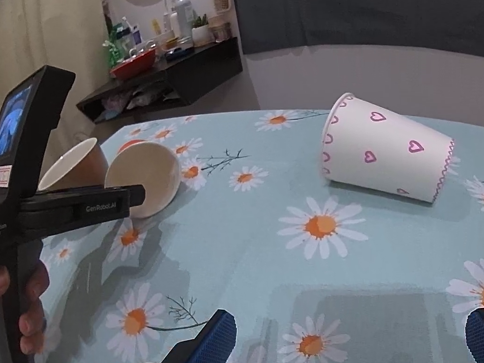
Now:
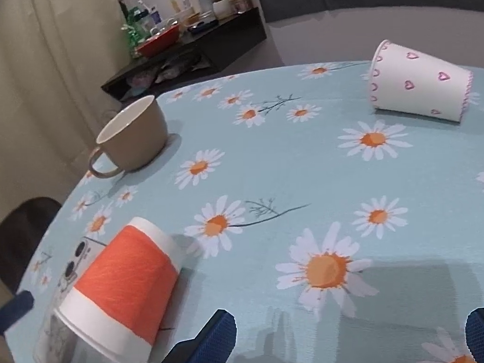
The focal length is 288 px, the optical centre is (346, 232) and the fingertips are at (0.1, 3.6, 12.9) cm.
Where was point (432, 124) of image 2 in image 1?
[397, 205]
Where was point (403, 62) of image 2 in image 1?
[365, 125]
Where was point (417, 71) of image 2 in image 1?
[381, 138]
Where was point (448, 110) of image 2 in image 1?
[418, 189]
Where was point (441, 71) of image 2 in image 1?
[412, 139]
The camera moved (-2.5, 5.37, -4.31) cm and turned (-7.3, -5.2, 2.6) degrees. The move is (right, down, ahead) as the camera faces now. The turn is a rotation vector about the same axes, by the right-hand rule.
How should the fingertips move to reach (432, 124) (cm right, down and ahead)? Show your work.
Match in image 1: (397, 205)
Lens distortion: too large to triangulate
Depth: about 25.8 cm
Right of the camera: about 8.4 cm
Down from the camera: about -10.5 cm
Offset = (right, down, depth) - fingertips = (8.4, -10.5, 25.8) - (0.1, 3.6, 12.9) = (8.3, -14.1, 12.9) cm
Would closing now pinch that exact spot? no
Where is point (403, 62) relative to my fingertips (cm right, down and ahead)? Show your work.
Match in image 1: (365, 125)
Lens distortion: too large to triangulate
Depth: about 22.2 cm
Right of the camera: about 5.1 cm
Down from the camera: about -15.2 cm
Offset = (right, down, depth) - fingertips = (5.1, -15.2, 22.2) - (0.1, 3.6, 12.9) = (5.0, -18.8, 9.3) cm
Would closing now pinch that exact spot? no
